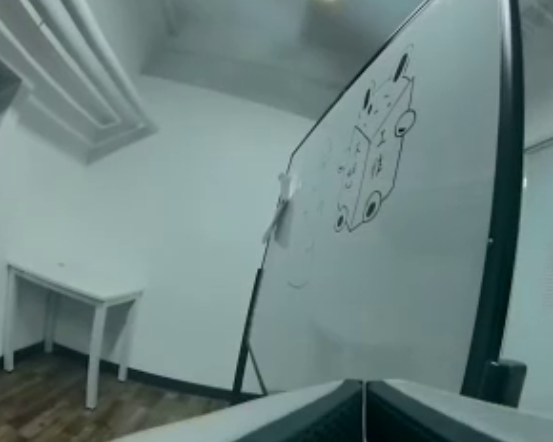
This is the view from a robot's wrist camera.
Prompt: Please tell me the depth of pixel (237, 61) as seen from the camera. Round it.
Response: 274 cm.

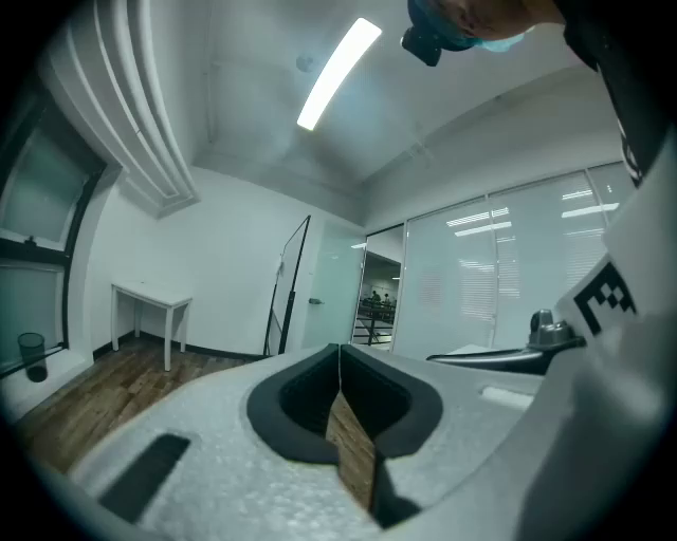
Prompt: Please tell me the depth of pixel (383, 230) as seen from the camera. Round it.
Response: 267 cm.

